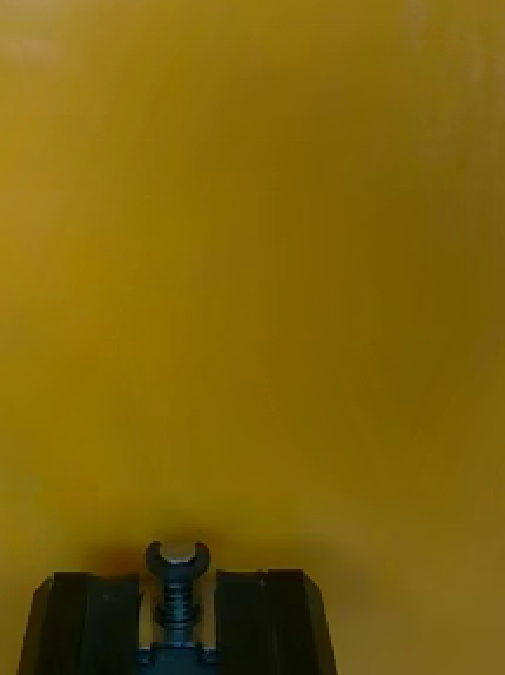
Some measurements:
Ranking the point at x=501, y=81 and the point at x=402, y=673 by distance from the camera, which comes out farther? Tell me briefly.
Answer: The point at x=402, y=673, by depth.
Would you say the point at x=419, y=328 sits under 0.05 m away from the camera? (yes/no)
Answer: no
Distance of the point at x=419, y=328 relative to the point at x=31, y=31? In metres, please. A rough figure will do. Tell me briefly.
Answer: Straight line: 0.05 m.
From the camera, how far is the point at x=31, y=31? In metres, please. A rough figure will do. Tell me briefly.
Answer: Approximately 0.09 m.
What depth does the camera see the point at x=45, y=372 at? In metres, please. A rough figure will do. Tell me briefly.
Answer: 0.10 m, roughly.
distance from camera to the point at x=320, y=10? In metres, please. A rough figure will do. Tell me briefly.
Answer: Somewhere near 0.09 m.
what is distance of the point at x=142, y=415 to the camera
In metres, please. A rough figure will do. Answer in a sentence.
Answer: Its depth is about 0.10 m.
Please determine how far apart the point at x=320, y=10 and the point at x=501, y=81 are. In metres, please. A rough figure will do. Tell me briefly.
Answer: 0.02 m
